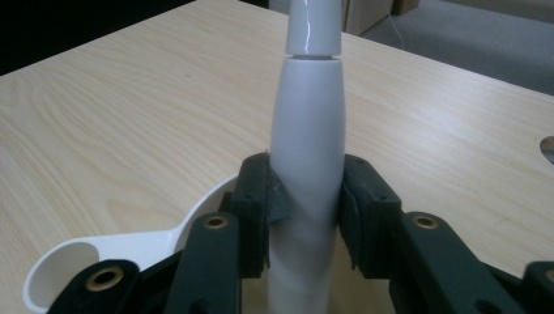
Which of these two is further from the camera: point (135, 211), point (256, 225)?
point (135, 211)

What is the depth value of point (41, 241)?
0.200 meters

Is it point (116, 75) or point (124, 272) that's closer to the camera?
point (124, 272)

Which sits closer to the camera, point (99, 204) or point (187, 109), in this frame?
point (99, 204)

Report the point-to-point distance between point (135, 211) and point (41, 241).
0.065 meters

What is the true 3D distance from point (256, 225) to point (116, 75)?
0.350 meters

